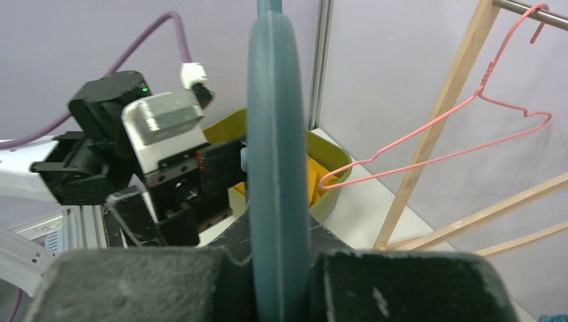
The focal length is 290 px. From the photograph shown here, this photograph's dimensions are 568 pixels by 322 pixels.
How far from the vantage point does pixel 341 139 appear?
97.9 centimetres

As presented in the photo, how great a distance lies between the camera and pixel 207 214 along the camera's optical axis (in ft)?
0.951

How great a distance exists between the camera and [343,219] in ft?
2.537

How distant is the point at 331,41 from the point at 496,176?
555 millimetres

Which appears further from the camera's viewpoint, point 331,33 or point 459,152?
point 331,33

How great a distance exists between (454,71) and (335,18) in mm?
522

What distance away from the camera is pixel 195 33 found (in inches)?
26.76

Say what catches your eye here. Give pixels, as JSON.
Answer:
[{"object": "grey hanger", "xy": [278, 134]}]

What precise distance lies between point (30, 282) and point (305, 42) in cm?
81.5

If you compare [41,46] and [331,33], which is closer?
[41,46]

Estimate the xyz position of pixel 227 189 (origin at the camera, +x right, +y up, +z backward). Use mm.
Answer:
(-54, -27, -283)

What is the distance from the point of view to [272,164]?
0.173 ft

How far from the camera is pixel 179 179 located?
9.97 inches

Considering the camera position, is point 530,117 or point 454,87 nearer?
point 454,87

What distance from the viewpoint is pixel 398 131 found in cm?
75.3

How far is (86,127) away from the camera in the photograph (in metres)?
0.276

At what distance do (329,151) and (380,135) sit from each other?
17.2 cm

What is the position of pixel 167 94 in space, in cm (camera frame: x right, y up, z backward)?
(-8.1, 4.7, -20.4)
